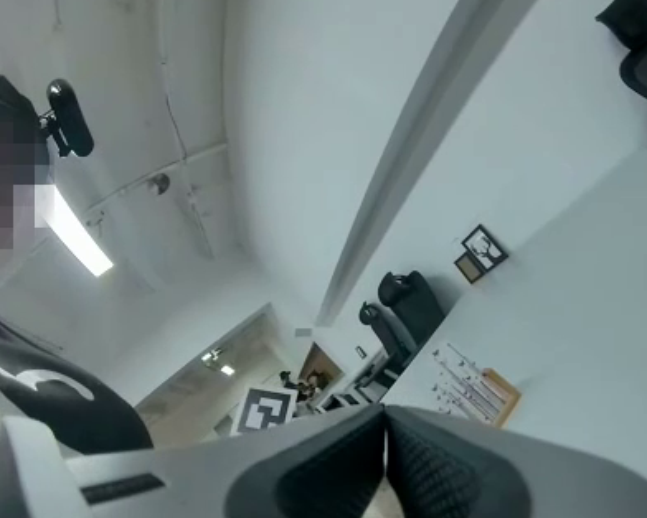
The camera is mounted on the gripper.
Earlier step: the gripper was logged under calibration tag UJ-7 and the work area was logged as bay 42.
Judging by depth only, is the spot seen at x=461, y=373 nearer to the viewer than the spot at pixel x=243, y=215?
yes
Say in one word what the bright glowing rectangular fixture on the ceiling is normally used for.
Lighting
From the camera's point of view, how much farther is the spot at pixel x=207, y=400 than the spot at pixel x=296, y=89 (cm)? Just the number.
390
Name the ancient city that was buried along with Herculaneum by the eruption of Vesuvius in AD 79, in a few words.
Pompeii
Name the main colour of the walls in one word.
White
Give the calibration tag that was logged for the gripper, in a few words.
Tag UJ-7
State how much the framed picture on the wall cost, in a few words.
Can't tell from the photo
